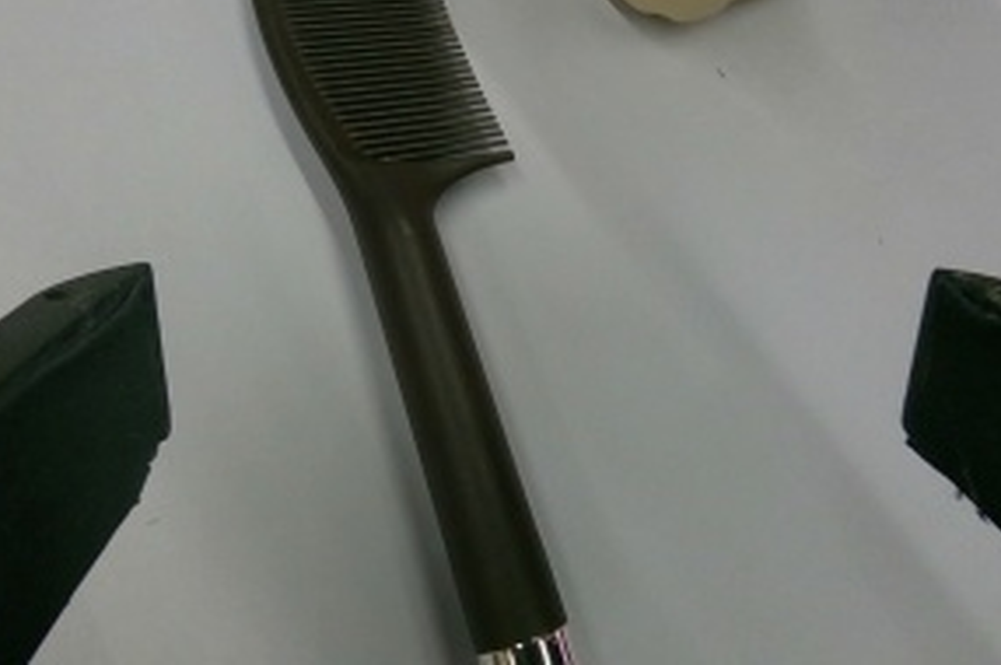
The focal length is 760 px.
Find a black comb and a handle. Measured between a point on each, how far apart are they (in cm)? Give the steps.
Black comb: at (351, 15), depth ≈ 20.1 cm
Handle: at (498, 554), depth ≈ 14.5 cm
Offset in the image plane ≈ 12.5 cm
Depth offset = 20.1 − 14.5 = 5.6 cm
Distance = √(offset in the image plane² + depth offset²) = √(12.5² + 5.6²) = 13.7 cm
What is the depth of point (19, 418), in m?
0.061
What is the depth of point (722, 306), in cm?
19.5
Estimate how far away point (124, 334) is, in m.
0.076
